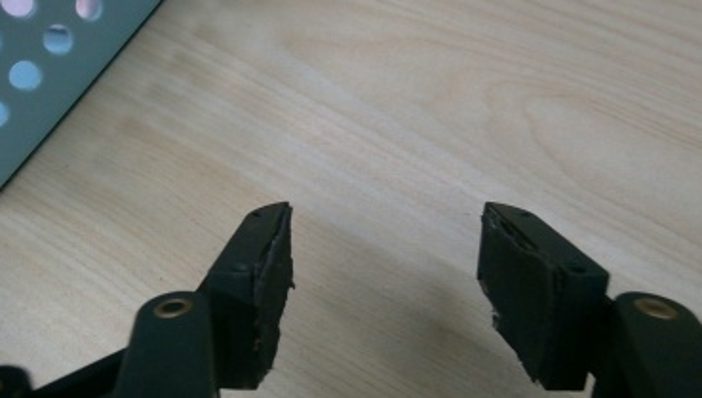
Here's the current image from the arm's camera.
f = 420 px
For this image, determine the depth of the surface at (520, 138).
a. 69.3 cm
b. 23.4 cm
c. 40.3 cm
d. 13.6 cm
-> d
Can you tell how far the surface at (128, 164) is from the camera?
a. 13.9 cm
b. 29.1 cm
c. 6.7 cm
d. 60.8 cm
-> a
How far apart are the surface at (655, 69) and the surface at (117, 12) in real space, point to point?
a. 18.7 cm
b. 4.7 cm
c. 7.5 cm
d. 11.8 cm
-> a
Check whether the distance from the camera to the surface at (101, 229) is below 7 cm.
a. No
b. Yes
-> a
How much distance separates the camera from the surface at (117, 12)?
a. 140.2 cm
b. 30.7 cm
c. 65.6 cm
d. 14.4 cm
-> d
So how far away from us is the surface at (655, 69) in this picture?
a. 14.2 cm
b. 21.3 cm
-> a
Can you tell how far the surface at (505, 174) is from the camera?
a. 39.5 cm
b. 22.8 cm
c. 13.2 cm
-> c
I'd like to know the distance between the surface at (409, 48) and the surface at (520, 138).
a. 5.0 cm
b. 2.8 cm
c. 1.6 cm
-> a
